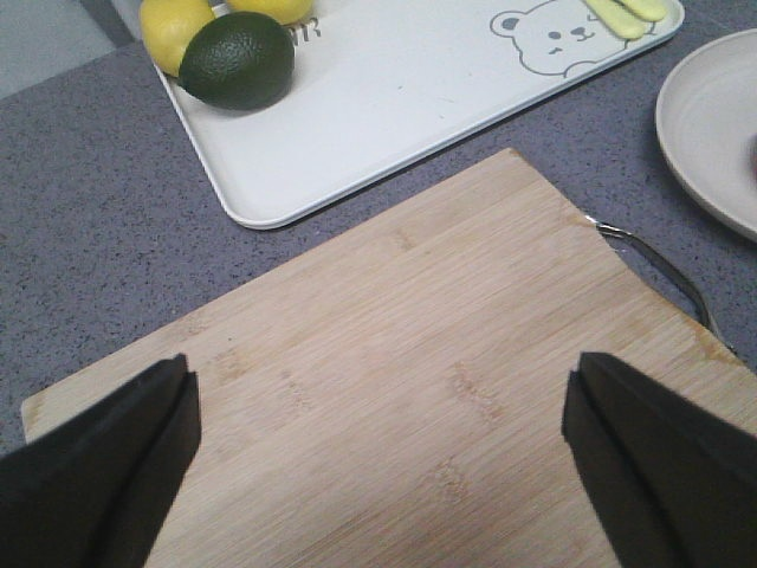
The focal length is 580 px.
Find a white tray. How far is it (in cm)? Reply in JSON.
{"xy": [398, 77], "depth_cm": 45.9}
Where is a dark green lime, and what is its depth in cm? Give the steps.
Position in the image: (238, 64)
Endpoints: (186, 49), (292, 70)
Span in the image = √((292 − 186)² + (70 − 49)²) = 108 px
Actual span ≈ 7.6 cm
Distance = focal length × actual span / span in the image = 580 × 7.6 / 108 = 40.8 cm
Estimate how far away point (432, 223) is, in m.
0.356
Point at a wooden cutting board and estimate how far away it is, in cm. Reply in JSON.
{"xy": [385, 375], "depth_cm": 30.3}
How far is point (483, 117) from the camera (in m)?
0.420
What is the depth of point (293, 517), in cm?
26.8
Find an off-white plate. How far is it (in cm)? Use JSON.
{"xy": [705, 117], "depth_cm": 38.8}
